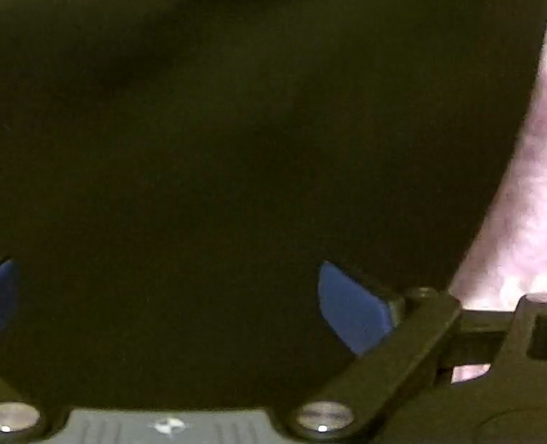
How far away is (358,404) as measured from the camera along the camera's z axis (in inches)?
2.80

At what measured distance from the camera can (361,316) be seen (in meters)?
0.12

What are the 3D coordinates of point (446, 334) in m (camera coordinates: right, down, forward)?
(0.031, 0.021, 0.092)

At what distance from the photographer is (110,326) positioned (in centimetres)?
26.3

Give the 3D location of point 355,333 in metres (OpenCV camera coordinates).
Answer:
(0.019, 0.025, 0.119)

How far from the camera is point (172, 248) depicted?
0.907ft

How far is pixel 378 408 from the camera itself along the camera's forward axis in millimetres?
70

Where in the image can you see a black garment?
(215,108)

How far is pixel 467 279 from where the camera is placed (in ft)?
0.96

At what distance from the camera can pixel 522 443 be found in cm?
5.9

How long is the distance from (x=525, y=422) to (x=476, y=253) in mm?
253

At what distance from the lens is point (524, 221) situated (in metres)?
0.31
